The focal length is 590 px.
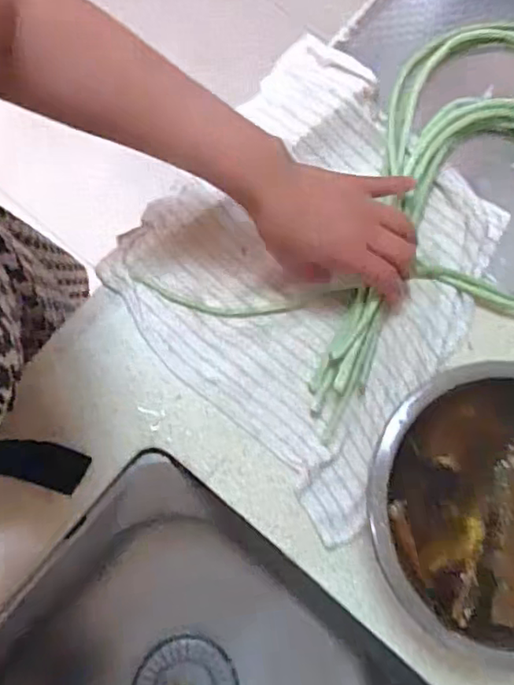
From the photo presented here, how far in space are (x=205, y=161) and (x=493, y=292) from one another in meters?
0.263

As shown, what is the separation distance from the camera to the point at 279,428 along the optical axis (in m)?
0.474

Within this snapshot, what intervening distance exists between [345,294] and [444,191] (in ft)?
0.428

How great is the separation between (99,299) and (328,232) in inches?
7.87

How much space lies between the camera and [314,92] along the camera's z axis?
0.497 m

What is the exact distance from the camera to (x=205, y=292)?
1.596 feet

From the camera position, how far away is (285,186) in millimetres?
397

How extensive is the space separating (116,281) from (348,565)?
0.290m

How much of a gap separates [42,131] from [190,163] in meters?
0.723

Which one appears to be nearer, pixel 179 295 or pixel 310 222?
pixel 310 222

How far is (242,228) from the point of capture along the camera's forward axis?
0.492 metres

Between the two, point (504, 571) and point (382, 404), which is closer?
point (504, 571)

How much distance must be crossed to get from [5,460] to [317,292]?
0.871 feet

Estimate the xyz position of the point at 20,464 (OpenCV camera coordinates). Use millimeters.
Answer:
(-165, 82, 415)

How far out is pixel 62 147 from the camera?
996 mm

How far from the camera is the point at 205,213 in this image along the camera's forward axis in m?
0.489

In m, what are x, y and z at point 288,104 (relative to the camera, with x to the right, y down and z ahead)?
(0.028, -0.213, 0.500)

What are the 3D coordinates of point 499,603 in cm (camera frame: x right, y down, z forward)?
(16.2, 17.1, 40.6)

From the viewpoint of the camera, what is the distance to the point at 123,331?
0.482 metres

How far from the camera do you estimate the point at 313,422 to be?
473mm
